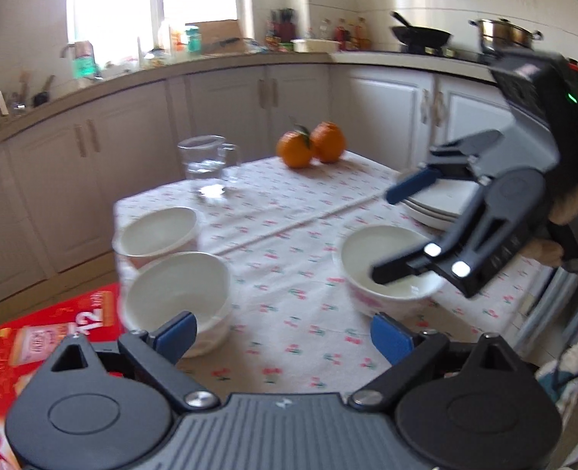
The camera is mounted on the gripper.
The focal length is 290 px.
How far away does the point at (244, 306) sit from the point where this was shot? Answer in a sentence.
The point at (244, 306) is at a depth of 279 millimeters.

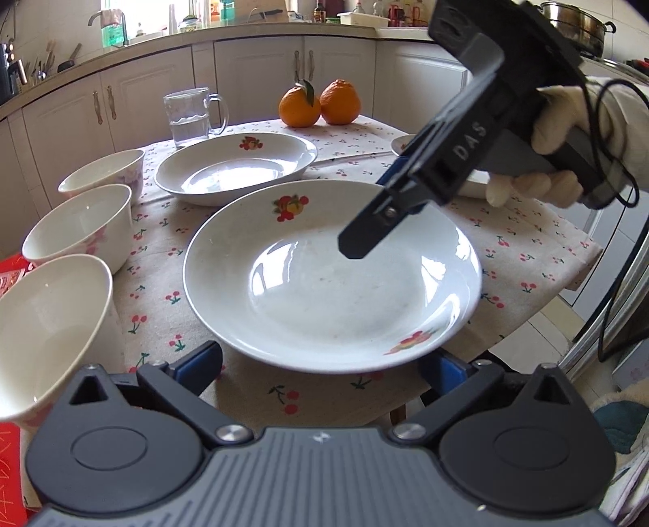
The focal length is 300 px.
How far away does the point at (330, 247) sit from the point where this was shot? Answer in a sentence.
The point at (330, 247) is at a depth of 219 millimeters.

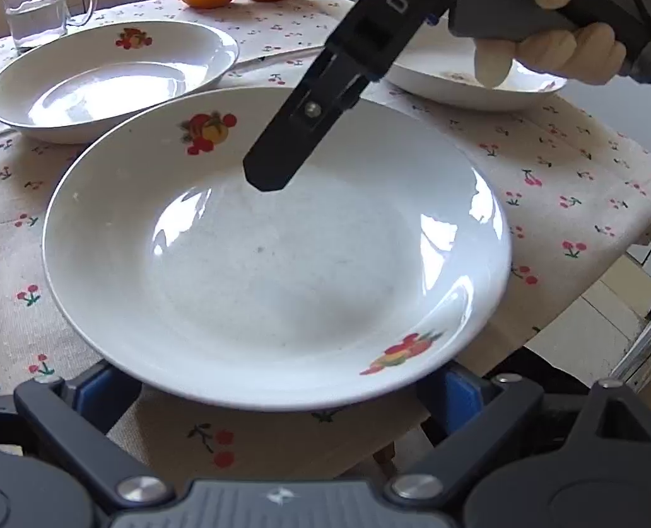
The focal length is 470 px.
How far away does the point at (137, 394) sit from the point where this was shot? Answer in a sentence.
The point at (137, 394) is at a depth of 123 millimeters.

